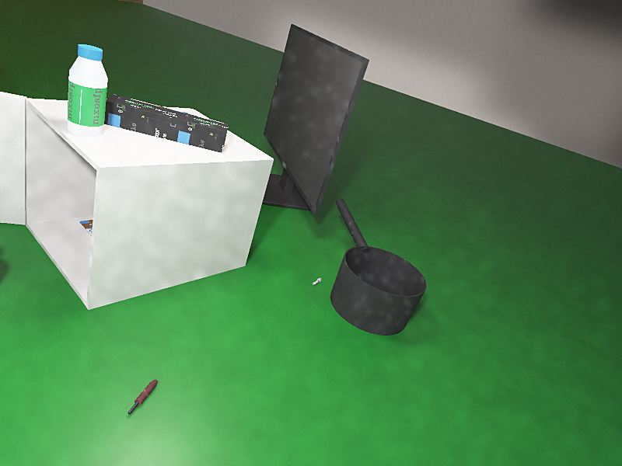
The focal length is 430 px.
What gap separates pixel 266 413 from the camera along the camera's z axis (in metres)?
0.59

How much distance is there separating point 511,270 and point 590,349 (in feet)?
1.06

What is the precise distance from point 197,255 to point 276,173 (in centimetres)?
69.1

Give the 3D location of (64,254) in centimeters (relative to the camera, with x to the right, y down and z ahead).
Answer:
(-42.1, 3.7, 74.0)

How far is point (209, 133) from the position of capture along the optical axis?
71.5 centimetres

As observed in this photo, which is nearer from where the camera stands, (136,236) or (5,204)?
(136,236)

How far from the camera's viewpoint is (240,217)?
799 mm

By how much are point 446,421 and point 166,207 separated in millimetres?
545

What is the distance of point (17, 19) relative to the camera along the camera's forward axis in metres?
2.29

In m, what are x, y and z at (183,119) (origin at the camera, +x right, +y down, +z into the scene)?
(-0.208, -0.186, 0.705)

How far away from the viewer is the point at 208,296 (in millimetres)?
767

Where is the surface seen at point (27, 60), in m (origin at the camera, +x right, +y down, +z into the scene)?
(-1.110, -0.674, 1.693)

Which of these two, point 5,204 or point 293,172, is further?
point 293,172

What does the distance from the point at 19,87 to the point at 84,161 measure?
877 millimetres

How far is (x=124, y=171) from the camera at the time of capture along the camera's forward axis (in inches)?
22.83

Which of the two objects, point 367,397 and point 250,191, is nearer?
point 367,397

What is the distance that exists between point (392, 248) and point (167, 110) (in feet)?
2.25

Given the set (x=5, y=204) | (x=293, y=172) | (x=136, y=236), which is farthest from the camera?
(x=293, y=172)

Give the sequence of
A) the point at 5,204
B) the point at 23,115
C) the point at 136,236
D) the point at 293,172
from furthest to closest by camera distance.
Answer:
the point at 293,172, the point at 5,204, the point at 23,115, the point at 136,236

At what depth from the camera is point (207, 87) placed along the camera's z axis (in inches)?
87.27

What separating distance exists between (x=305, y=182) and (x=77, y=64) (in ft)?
1.95

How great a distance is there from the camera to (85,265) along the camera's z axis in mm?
731

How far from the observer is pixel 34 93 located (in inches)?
55.09
